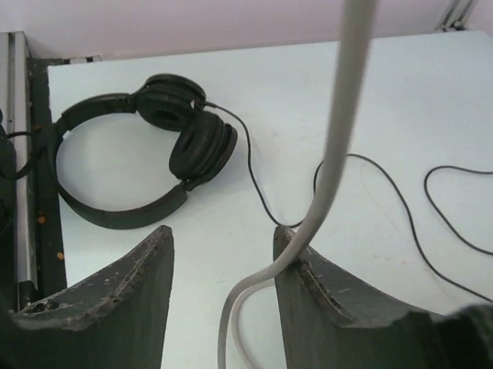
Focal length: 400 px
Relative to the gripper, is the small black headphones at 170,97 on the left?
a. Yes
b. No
a
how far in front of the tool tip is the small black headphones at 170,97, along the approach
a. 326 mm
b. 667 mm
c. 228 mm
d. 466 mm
c
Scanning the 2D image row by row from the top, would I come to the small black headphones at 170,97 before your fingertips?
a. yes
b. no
a
